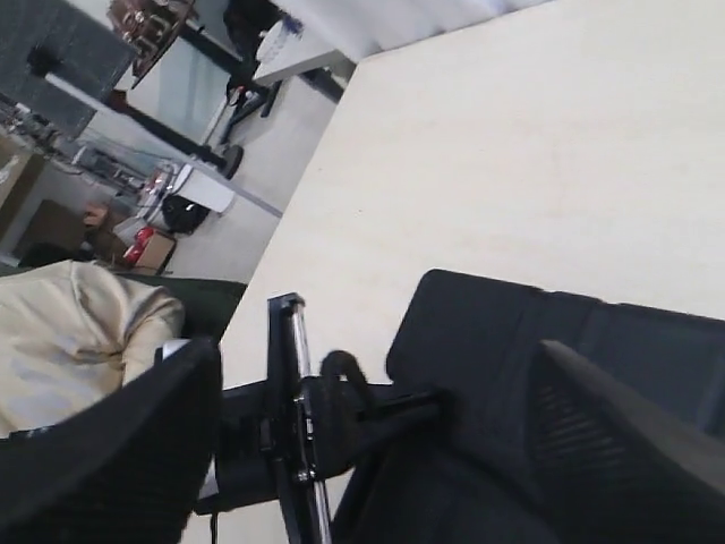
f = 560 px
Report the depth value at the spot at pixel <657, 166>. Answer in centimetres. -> Depth: 36.4 cm.
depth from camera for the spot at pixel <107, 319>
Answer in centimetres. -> Its depth is about 100.4 cm.
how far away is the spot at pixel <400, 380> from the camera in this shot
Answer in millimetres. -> Roughly 380 mm from the viewpoint.
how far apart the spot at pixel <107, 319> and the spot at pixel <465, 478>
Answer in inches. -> approx 34.2 in
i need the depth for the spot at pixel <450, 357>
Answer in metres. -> It's 0.348 m away.
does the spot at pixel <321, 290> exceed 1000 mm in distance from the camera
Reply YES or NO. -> NO.
